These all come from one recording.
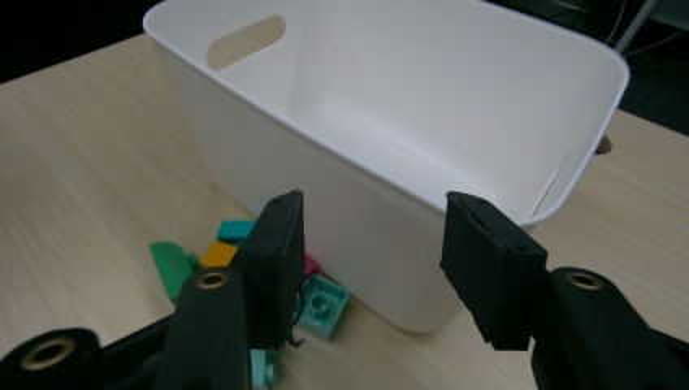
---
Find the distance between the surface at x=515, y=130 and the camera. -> Roughly 27.3 cm.
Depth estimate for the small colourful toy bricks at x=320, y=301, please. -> Roughly 24.5 cm.
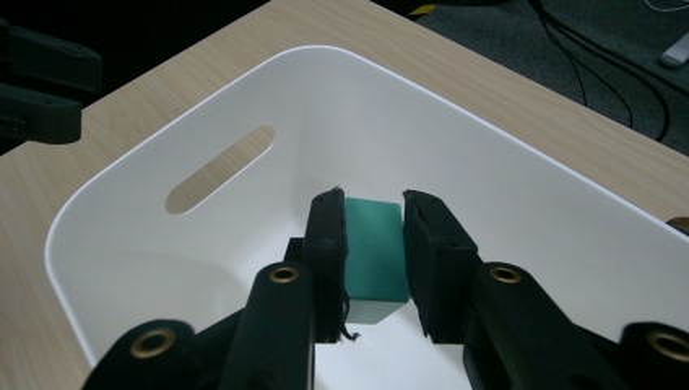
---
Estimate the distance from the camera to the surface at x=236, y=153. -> Roughly 36.0 cm.
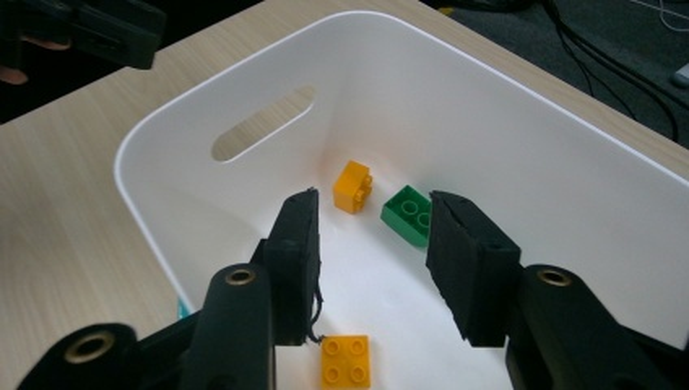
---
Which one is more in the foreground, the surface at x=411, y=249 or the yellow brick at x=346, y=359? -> The yellow brick at x=346, y=359.
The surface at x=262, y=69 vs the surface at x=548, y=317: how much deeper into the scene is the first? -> Roughly 14.8 cm.
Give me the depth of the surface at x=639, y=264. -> Roughly 18.0 cm.
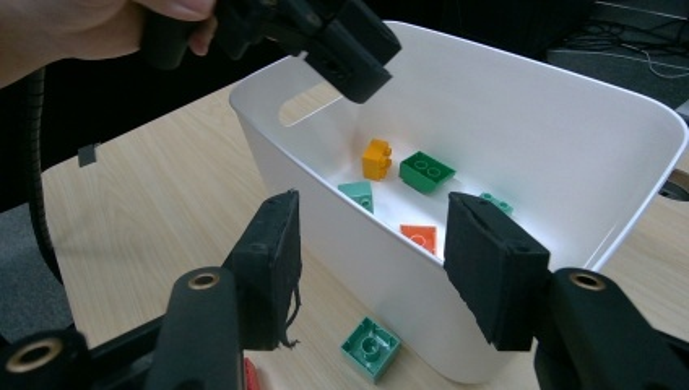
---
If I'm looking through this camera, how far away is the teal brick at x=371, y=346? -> Roughly 26.4 cm.
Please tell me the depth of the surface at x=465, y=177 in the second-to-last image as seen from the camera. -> Roughly 25.3 cm.
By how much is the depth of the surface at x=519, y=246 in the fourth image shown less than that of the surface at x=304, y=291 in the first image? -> 17.4 cm.
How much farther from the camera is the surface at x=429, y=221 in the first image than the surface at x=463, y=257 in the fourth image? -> 5.0 cm.
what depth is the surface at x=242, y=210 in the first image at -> Roughly 30.8 cm.
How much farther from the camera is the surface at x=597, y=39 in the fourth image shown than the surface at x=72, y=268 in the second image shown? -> 167.8 cm.
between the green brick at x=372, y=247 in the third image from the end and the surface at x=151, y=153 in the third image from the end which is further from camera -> The surface at x=151, y=153 in the third image from the end.
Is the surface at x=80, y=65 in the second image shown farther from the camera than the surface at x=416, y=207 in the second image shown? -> Yes.
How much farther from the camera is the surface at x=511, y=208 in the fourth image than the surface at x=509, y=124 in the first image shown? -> 4.3 cm.
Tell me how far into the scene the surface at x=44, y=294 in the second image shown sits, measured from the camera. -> Roughly 29.5 cm.
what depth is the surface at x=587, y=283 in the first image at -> Roughly 6.7 cm.
